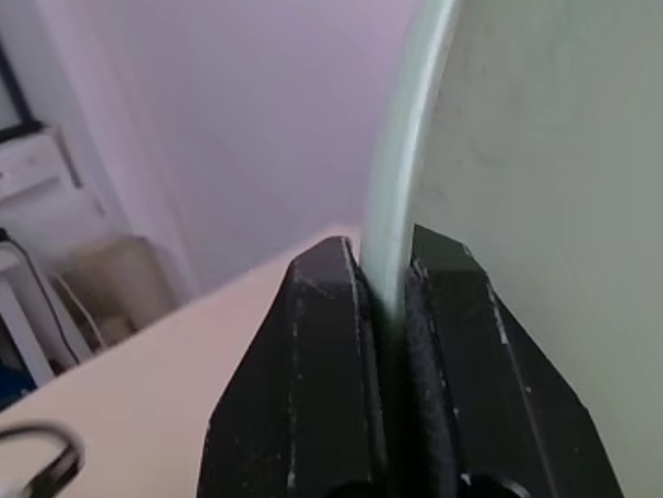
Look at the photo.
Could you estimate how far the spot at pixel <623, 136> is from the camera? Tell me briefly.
The camera sees the spot at pixel <623, 136> at a depth of 13.1 cm.

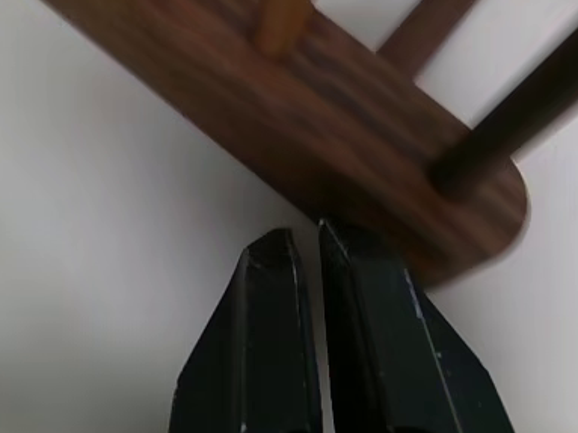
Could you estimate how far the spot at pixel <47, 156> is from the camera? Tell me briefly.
The camera sees the spot at pixel <47, 156> at a depth of 10.1 cm.

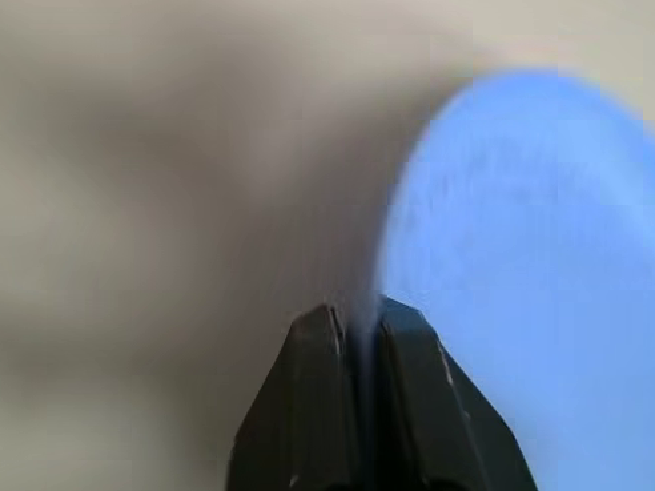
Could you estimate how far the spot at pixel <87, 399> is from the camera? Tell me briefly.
The camera sees the spot at pixel <87, 399> at a depth of 10.2 cm.

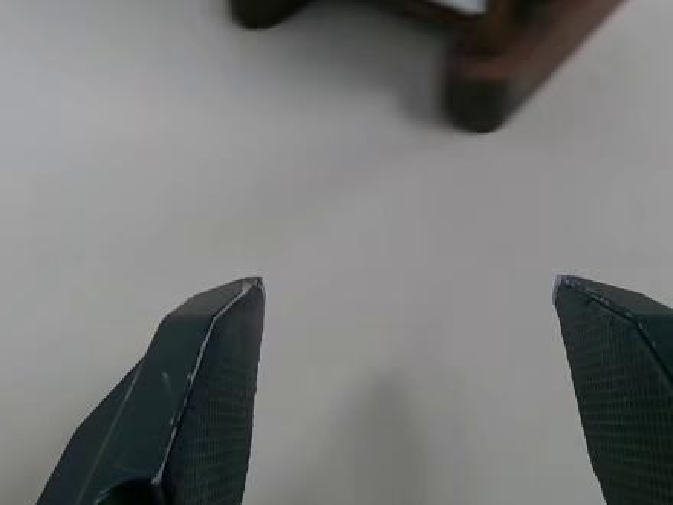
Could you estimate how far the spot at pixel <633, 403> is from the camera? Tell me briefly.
The camera sees the spot at pixel <633, 403> at a depth of 7.4 cm.

